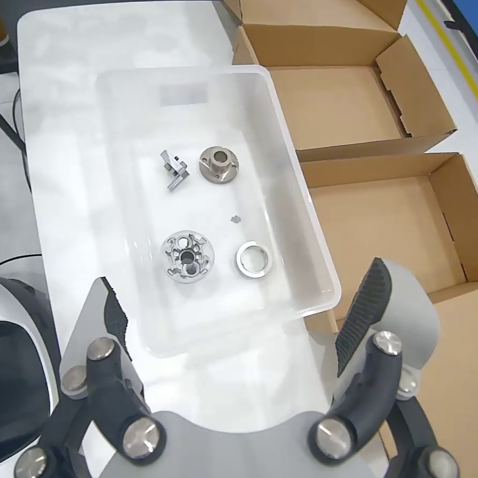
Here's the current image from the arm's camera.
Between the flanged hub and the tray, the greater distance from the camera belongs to the flanged hub.
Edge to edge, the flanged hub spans 5.5 centimeters.
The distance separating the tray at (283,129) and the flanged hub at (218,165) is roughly 10.0 centimeters.
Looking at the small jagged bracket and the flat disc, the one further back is the small jagged bracket.
